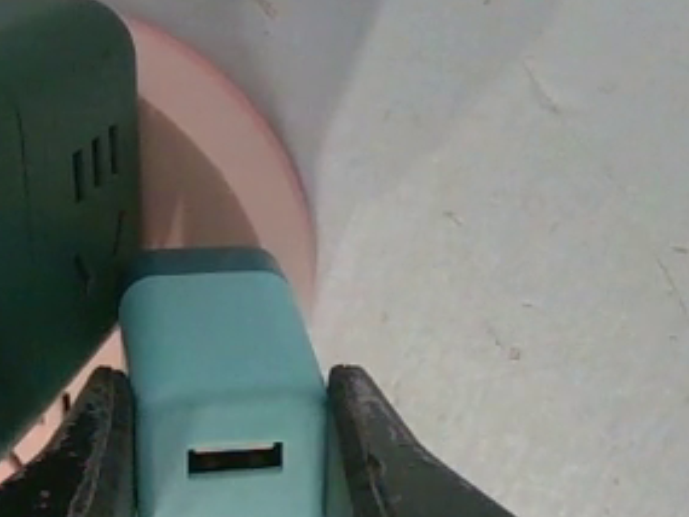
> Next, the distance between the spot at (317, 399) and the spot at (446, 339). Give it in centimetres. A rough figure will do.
I get 8 centimeters.
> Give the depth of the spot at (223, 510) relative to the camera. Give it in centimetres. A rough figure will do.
14 centimeters from the camera.
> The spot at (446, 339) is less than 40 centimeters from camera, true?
yes
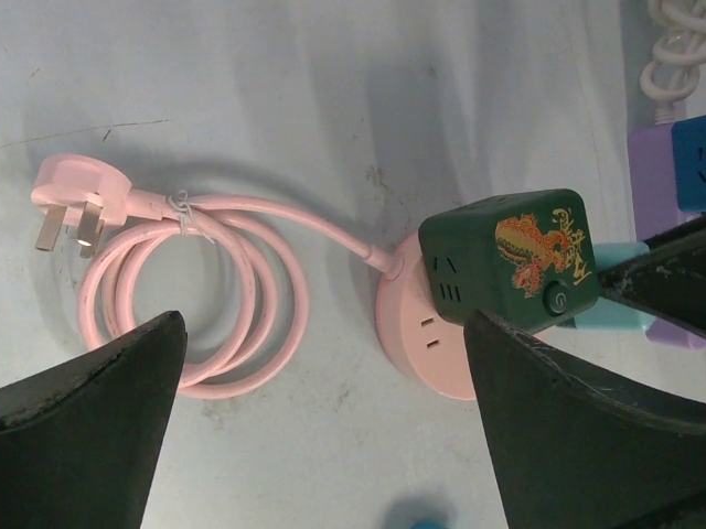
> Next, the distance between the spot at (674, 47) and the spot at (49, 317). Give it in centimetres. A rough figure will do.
I get 42 centimeters.
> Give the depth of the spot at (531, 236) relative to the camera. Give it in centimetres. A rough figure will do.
20 centimeters from the camera.
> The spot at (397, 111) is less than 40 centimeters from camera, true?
yes
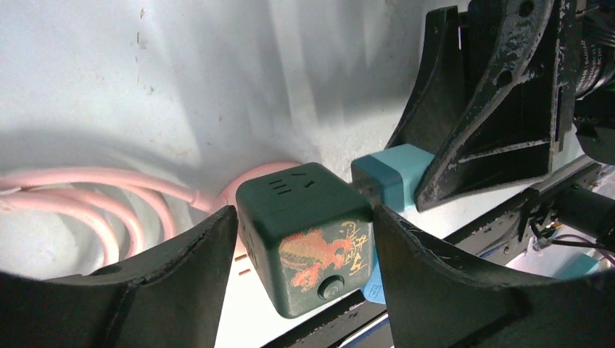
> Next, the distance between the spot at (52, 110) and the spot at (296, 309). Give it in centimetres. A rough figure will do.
I get 15 centimeters.
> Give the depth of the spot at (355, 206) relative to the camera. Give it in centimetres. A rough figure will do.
15 centimeters from the camera.
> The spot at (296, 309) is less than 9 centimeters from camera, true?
no
